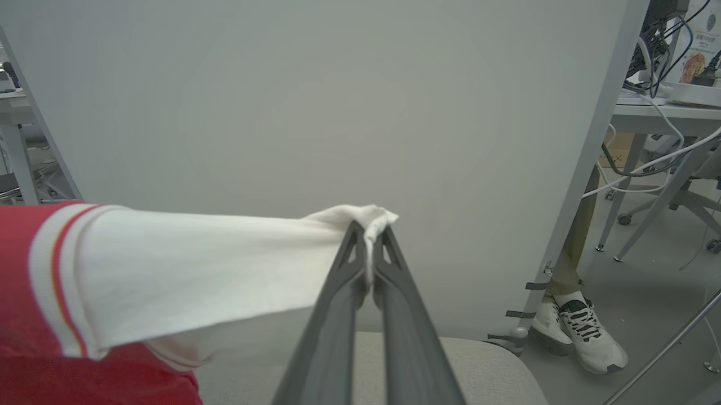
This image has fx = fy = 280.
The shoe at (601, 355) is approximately 10.2 cm in width.
